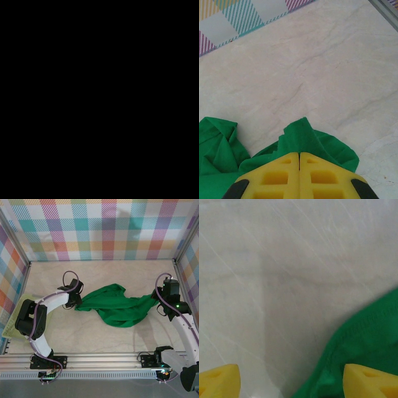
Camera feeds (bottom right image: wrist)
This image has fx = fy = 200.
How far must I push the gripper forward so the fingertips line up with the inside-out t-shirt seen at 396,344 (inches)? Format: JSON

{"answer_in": 1.0}

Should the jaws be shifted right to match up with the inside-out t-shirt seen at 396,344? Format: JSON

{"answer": true}

